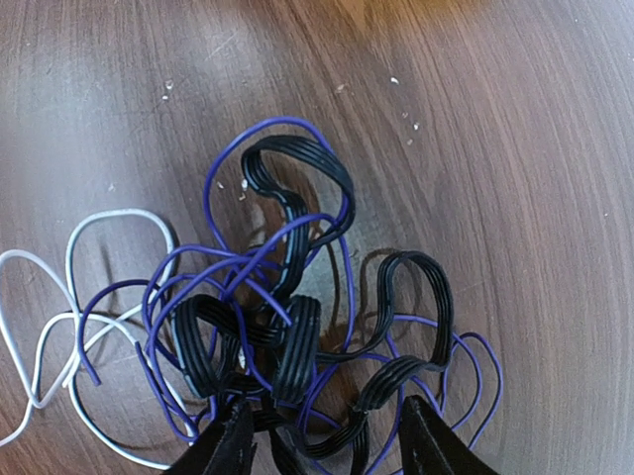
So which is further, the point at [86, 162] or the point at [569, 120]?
The point at [569, 120]

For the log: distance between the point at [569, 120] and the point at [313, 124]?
16 cm

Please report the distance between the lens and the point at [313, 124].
12 cm

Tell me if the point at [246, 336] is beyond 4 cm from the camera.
Yes

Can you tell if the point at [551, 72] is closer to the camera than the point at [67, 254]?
No

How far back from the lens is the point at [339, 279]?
12 cm

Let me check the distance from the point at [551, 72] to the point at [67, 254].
26 cm

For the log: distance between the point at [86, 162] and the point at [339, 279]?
10 cm

